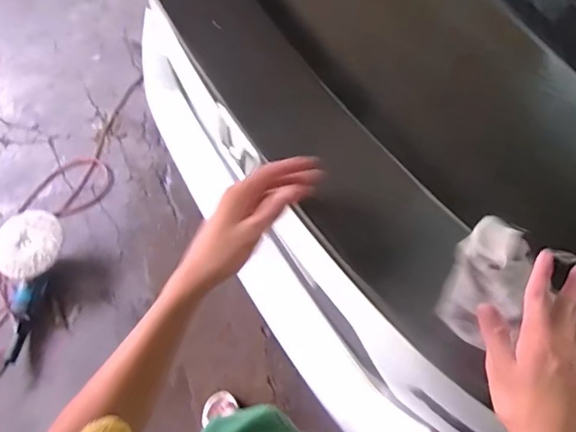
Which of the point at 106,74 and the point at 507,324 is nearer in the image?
the point at 507,324

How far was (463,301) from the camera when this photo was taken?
44.3cm

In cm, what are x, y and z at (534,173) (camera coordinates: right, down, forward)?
(38.1, -6.6, 69.7)

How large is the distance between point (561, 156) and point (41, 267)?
1.342 m

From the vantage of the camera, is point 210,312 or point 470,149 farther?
point 210,312

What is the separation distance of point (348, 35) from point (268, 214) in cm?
37.4

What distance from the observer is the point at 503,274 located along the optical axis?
450 millimetres

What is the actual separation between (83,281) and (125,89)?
2.384 feet

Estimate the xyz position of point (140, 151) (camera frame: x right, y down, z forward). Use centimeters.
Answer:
(-52.4, -22.9, 166.2)

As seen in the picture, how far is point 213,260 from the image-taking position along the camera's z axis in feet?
1.371

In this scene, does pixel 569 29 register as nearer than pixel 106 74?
Yes

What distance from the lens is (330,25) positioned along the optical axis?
661 millimetres

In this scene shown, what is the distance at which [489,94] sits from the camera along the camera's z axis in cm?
70.2

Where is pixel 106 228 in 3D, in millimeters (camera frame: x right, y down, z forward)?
(-586, 42, 1519)

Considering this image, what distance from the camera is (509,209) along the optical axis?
2.365 ft

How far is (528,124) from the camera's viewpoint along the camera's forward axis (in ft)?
2.268

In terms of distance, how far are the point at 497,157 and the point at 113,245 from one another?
1201 mm

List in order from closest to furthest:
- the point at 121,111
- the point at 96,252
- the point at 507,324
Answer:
the point at 507,324 → the point at 96,252 → the point at 121,111

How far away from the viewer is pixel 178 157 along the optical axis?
114.1 cm

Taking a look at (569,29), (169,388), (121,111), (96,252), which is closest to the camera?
(569,29)

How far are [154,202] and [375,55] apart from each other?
3.577 feet

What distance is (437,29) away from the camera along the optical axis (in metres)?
0.679

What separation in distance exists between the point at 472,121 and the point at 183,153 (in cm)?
68.7
